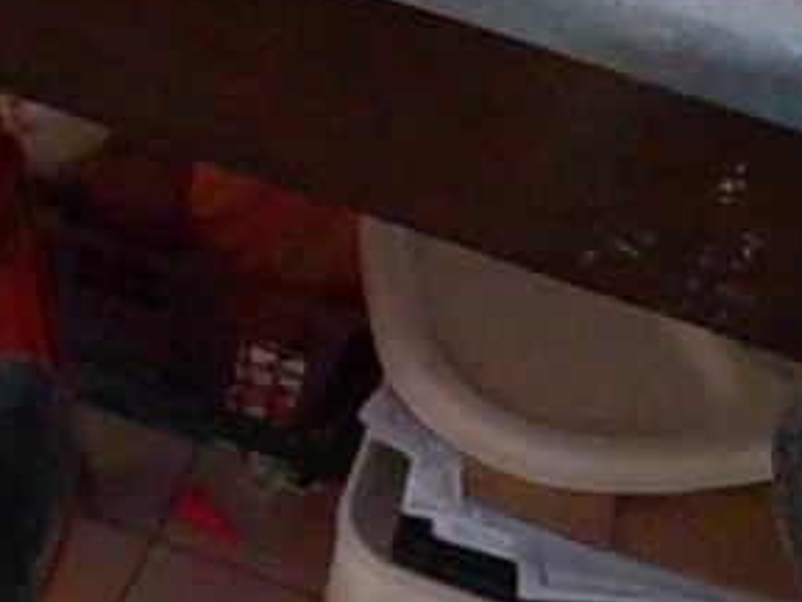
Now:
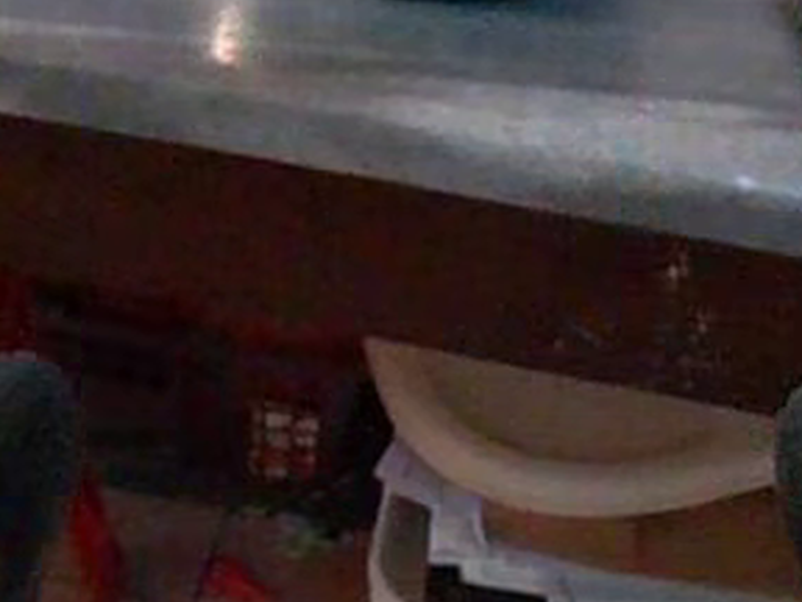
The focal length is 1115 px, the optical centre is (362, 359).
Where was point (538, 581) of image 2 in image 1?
[511, 546]
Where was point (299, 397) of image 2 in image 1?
[289, 336]
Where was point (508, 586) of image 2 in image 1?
[479, 547]
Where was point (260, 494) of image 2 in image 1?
[236, 431]
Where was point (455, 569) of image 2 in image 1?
[427, 524]
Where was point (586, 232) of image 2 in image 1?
[656, 101]
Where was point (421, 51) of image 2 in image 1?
out of view
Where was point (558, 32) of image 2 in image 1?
out of view
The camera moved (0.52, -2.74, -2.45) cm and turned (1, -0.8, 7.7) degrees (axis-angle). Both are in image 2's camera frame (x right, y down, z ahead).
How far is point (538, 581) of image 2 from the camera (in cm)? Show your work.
Same point in image 1: (511, 546)
Lens distortion: small
Without the rotation = (511, 546) rotated by (-1, 0.8, -7.7) degrees = (552, 544)
Disparity in y = 544 - 581 = -37 px
Pixels from centre = 544 - 359 = 185 px
Depth = (focal length · move down - pixels from centre · move ahead) / disparity = (1115 · (-2.74) - 185 · (-2.45)) / (-37) = (-3055.1 - (-453.25)) / (-37) = -2601.85 / (-37) = 70.3 cm
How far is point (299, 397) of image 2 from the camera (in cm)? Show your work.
Same point in image 1: (289, 336)
Lens distortion: small
Without the rotation = (289, 336) rotated by (-1, 0.8, -7.7) degrees = (303, 364)
Disparity in y = 364 - 397 = -33 px
Pixels from centre = 364 - 359 = 5 px
Depth = (focal length · move down - pixels from centre · move ahead) / disparity = (1115 · (-2.74) - 5 · (-2.45)) / (-33) = (-3055.1 - (-12.25)) / (-33) = -3042.85 / (-33) = 92.2 cm
